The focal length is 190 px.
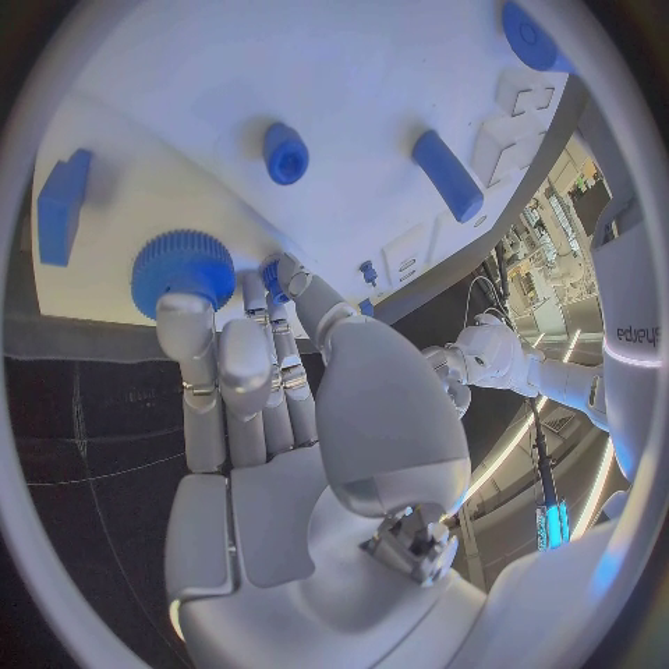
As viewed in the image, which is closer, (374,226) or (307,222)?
(307,222)

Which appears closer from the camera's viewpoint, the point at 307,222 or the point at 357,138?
the point at 357,138

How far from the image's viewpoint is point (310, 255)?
0.129 metres

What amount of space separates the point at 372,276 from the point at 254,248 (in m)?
0.121

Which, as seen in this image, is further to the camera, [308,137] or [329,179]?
[329,179]

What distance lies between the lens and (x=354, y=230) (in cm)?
12.6

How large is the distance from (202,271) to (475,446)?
1.560 metres

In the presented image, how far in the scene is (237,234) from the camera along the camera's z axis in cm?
8.9

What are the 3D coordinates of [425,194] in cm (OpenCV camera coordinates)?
(7.2, -8.3, 11.4)

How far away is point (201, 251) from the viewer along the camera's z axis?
0.073m

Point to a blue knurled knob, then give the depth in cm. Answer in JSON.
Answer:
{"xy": [183, 272], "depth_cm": 7.3}

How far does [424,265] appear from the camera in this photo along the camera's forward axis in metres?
0.261

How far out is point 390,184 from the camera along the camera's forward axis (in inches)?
3.60

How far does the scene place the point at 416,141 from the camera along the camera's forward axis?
67mm

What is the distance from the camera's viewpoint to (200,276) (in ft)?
0.263

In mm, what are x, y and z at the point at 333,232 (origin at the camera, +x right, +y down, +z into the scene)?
(4, -53, 116)

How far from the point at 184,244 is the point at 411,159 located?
0.117m
